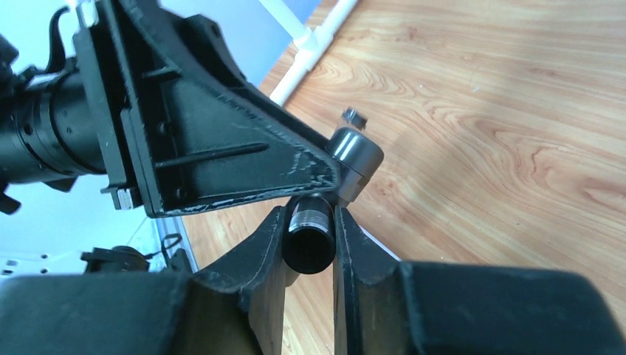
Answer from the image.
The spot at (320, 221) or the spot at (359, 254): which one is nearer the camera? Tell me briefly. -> The spot at (359, 254) is closer.
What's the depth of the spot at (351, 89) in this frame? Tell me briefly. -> Maybe 453 millimeters.
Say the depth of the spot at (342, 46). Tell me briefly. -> That's 516 millimeters.
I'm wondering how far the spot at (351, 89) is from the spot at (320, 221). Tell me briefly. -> Straight line: 364 millimeters.
